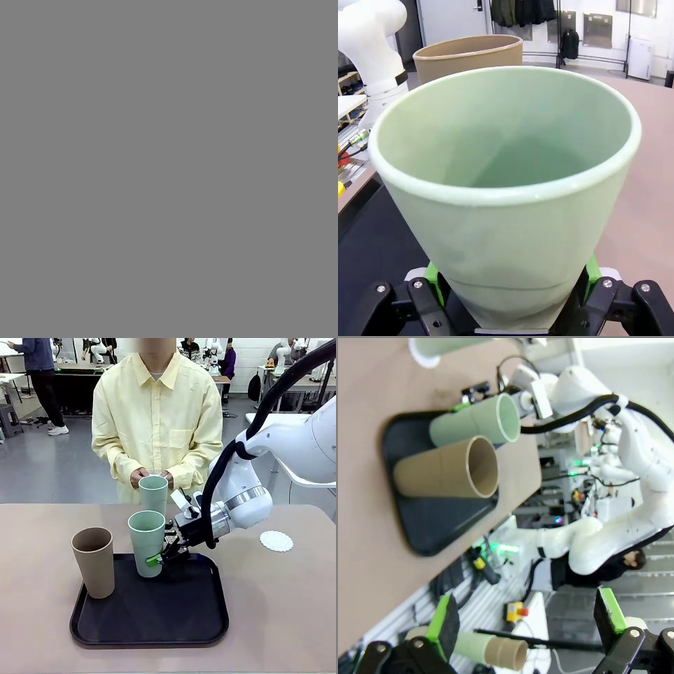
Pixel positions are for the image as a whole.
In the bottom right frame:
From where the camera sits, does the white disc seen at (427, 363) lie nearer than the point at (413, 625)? Yes.
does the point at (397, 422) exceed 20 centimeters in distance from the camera Yes.
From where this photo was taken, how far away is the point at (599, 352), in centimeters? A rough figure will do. ~349 centimeters.
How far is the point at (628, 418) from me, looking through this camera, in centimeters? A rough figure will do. ~50 centimeters.
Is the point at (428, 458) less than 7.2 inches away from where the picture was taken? No.
